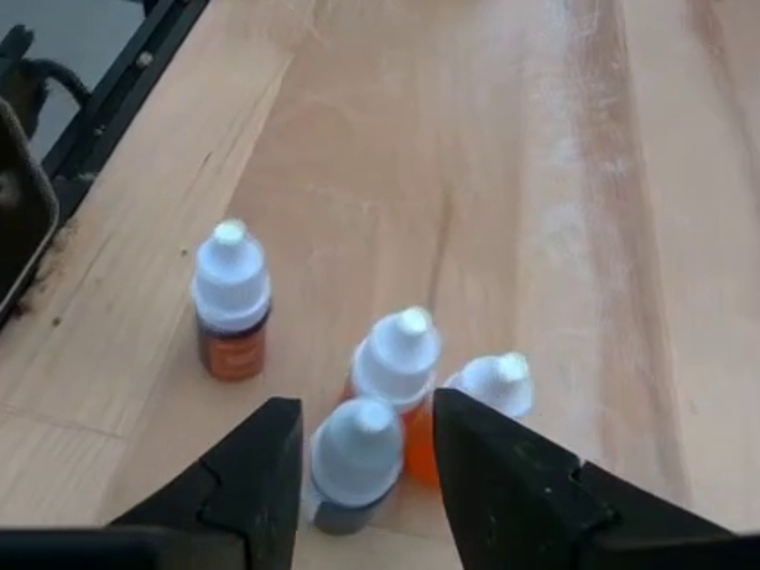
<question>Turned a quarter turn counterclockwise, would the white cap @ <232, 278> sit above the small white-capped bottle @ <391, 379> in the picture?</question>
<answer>no</answer>
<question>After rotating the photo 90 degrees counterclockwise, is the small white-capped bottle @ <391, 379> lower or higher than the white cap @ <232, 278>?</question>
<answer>higher</answer>
